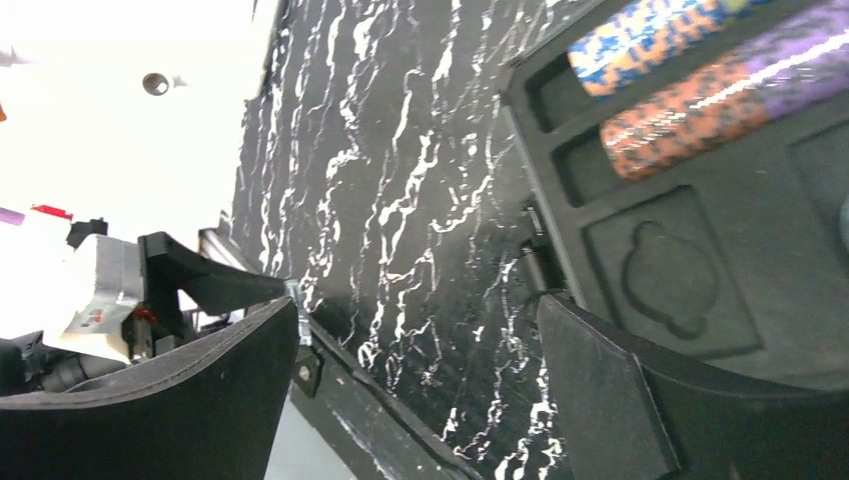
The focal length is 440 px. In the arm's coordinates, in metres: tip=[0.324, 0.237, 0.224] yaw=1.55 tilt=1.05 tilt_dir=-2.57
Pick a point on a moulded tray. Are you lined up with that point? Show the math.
Moulded tray: pixel (703, 244)
Going straight down, the gripper lands at: (600, 260)
Offset right in the picture ≈ 0.053 m
Offset up in the picture ≈ 0.012 m
Picture right, in the arm's axes = (cos(yaw), sin(yaw)) = (cos(1.55), sin(1.55)) = (0.021, 1.000)
Picture up, in the arm's axes = (-sin(yaw), cos(yaw)) = (-1.000, 0.021)
Move = offset right × picture right + offset up × picture up = 0.053 × (0.021, 1.000) + 0.012 × (-1.000, 0.021) = (-0.011, 0.053) m
New position = tip + move = (0.324, 0.237) + (-0.011, 0.053) = (0.313, 0.290) m
Distance to move = √((-0.011)² + 0.053²) = 0.054 m
Lined up (within 0.02 m)? 0.054 ≥ 0.02, so no
